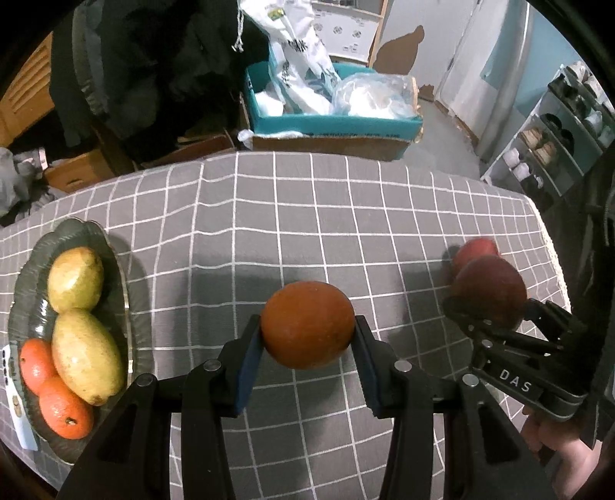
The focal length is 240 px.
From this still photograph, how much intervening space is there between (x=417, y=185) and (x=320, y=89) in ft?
0.947

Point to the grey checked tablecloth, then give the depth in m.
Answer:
(307,215), 0.229 m

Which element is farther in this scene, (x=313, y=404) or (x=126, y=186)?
(x=126, y=186)

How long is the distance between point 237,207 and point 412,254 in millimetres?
188

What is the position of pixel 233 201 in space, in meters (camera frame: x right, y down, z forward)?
(-0.068, -0.055, 0.210)

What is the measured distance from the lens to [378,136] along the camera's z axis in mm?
410

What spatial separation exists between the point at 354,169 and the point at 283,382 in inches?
8.89

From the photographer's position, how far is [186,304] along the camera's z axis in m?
0.165

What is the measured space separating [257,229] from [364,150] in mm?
350

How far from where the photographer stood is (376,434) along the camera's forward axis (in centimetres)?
15.4

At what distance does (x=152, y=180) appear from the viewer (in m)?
0.212

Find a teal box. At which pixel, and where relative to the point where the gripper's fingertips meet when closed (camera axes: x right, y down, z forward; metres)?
(334, 125), offset (0.050, -0.271, 0.235)

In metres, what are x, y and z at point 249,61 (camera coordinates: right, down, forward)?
(-0.123, -0.434, 0.371)

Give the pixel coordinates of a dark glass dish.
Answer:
(27,265)

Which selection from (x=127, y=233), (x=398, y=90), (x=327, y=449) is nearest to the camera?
(x=327, y=449)

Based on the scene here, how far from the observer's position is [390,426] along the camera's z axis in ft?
0.520

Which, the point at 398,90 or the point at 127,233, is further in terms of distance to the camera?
the point at 398,90

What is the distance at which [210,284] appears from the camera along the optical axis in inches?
6.87

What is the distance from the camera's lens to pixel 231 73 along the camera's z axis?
14.03 inches

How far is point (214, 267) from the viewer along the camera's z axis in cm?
18.1
